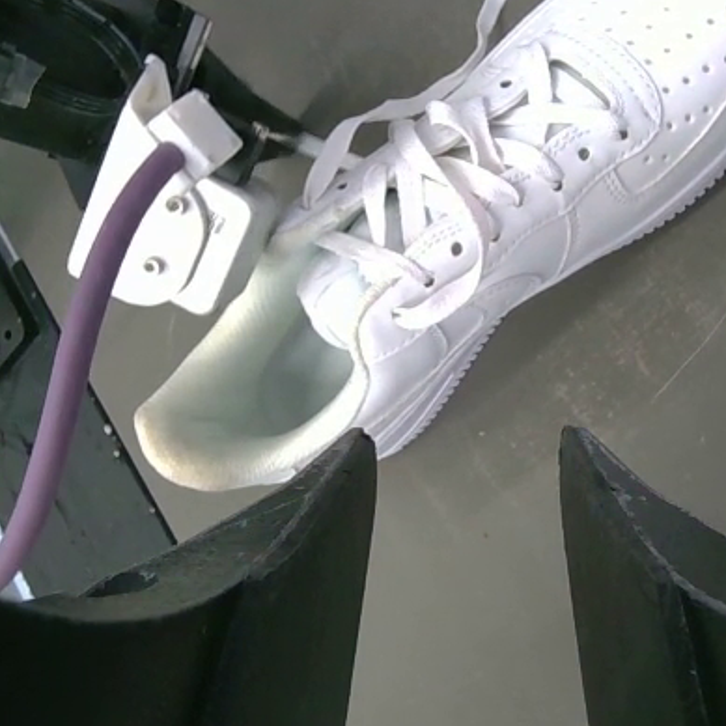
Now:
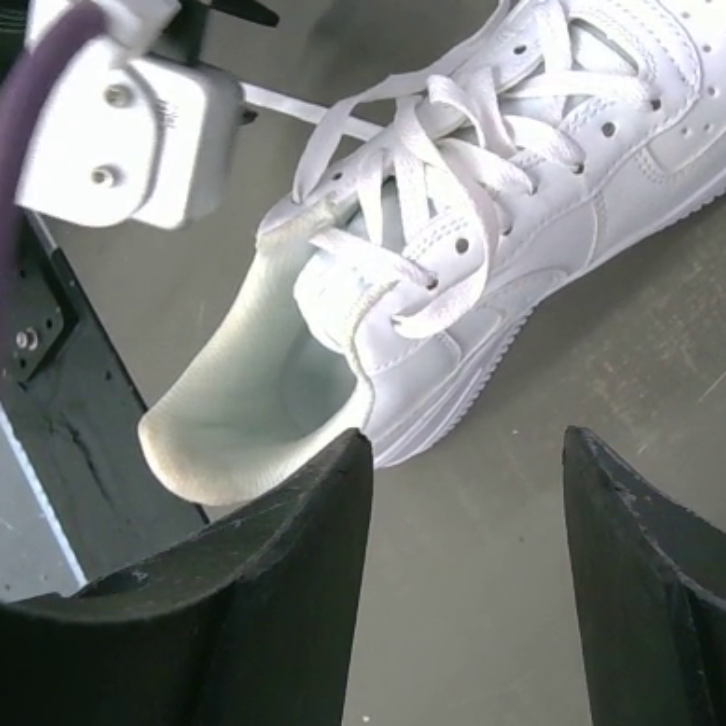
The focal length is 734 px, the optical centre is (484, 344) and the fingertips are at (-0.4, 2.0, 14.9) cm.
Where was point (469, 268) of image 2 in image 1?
[463, 268]
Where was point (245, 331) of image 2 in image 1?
[240, 329]
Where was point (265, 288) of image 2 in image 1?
[265, 288]
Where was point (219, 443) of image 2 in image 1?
[208, 435]
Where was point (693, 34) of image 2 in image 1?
[655, 77]
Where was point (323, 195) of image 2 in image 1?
[331, 201]
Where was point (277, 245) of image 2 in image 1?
[285, 246]
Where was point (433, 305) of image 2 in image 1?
[432, 299]
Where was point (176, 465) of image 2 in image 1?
[172, 453]
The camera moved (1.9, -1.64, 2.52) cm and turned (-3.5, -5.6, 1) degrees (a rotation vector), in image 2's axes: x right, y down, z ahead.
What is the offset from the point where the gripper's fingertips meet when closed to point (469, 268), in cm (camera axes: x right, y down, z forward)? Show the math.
Same point in image 1: (463, 268)
Lens distortion: small
Without the rotation = (463, 268) rotated by (3.5, 5.6, -1) degrees = (533, 222)
Parallax in x = 533 - 469 = 64 px
Pixels from centre = 533 - 484 = 49 px
Depth = (focal length * move right - pixels from centre * move ahead) / parallax = (734 * 1.9 - 49 * 2.52) / 64 = (1394.6 - 123.48) / 64 = 1271.12 / 64 = 19.9 cm
Right of the camera = (x - centre x) * depth / focal length = (469 - 484) * 19.9 / 734 = -0.4 cm
Down from the camera = (y - centre y) * depth / focal length = (268 - 344) * 19.9 / 734 = -2.1 cm
From the fingertips = (right, down, depth) - fingertips = (-0.4, -2.1, 19.9) - (-0.4, 2.0, 14.9) = (0.0, -4.1, 5.0) cm
Would the fingertips close on that exact spot? no
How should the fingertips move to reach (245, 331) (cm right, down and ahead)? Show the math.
Same point in image 1: (240, 329)
Lens distortion: small
Without the rotation = (240, 329) rotated by (3.5, 5.6, -1) degrees = (316, 289)
Parallax in x = 316 - 245 = 71 px
Pixels from centre = 316 - 484 = -168 px
Depth = (focal length * move right - pixels from centre * move ahead) / parallax = (734 * 1.9 - (-168) * 2.52) / 71 = (1394.6 - (-423.36)) / 71 = 1817.96 / 71 = 25.6 cm
Right of the camera = (x - centre x) * depth / focal length = (245 - 484) * 25.6 / 734 = -8.3 cm
Down from the camera = (y - centre y) * depth / focal length = (331 - 344) * 25.6 / 734 = -0.5 cm
From the fingertips = (right, down, depth) - fingertips = (-8.3, -0.5, 25.6) - (-0.4, 2.0, 14.9) = (-7.9, -2.5, 10.7) cm
Would the fingertips close on that exact spot? no
